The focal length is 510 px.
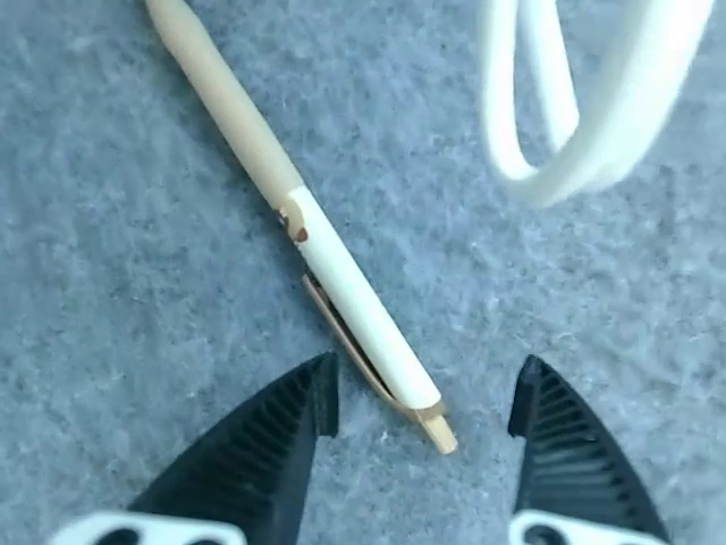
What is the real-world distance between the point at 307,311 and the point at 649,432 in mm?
98

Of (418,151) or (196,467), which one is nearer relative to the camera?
(196,467)

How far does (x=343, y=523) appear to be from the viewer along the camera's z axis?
13.8 cm

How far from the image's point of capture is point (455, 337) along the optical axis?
13.8 centimetres

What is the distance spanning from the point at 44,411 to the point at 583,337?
5.72 inches

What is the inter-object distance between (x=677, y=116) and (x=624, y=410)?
81 millimetres

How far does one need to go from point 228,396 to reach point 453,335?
0.062 meters

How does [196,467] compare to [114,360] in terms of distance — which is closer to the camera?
[196,467]

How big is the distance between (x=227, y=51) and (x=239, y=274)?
5.9 centimetres

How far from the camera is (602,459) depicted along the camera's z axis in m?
0.092

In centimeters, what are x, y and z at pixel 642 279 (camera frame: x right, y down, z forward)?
(7.2, 0.2, 13.9)

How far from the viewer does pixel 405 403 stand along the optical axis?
0.130 metres

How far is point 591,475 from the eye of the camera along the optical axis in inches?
3.45

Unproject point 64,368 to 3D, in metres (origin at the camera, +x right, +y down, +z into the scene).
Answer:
(-0.083, 0.025, 0.136)

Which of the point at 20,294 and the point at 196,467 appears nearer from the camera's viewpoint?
the point at 196,467

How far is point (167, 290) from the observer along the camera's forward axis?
0.136m

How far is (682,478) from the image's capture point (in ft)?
0.459

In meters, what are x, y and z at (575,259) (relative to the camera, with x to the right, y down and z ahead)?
(0.054, -0.004, 0.139)

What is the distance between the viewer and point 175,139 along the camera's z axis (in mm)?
136

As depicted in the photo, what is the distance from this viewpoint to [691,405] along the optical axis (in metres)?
0.140

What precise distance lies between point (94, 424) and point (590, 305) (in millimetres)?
136
